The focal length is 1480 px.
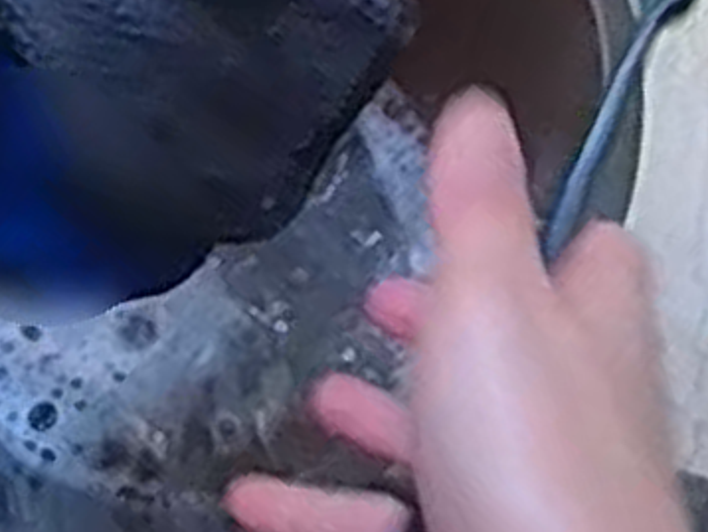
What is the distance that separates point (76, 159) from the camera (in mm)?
338

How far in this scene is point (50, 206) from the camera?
1.116ft

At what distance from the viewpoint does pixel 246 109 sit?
1.142ft

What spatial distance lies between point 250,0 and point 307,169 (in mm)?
48

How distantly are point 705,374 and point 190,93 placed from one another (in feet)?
1.089

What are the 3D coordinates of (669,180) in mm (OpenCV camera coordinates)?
(131, -36, 628)

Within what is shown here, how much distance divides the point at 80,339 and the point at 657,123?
258 millimetres

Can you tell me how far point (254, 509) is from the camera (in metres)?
0.342

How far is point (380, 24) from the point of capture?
14.08 inches

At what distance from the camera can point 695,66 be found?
64.1 cm

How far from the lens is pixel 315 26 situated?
1.142 ft

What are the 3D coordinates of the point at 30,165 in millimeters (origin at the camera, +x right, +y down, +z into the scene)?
(-74, -23, 335)

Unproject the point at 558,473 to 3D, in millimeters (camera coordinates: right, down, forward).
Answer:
(32, 32, 238)

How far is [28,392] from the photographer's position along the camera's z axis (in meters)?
0.571

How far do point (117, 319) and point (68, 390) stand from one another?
3.3 centimetres

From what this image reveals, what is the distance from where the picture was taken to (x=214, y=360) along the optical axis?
1.876 feet
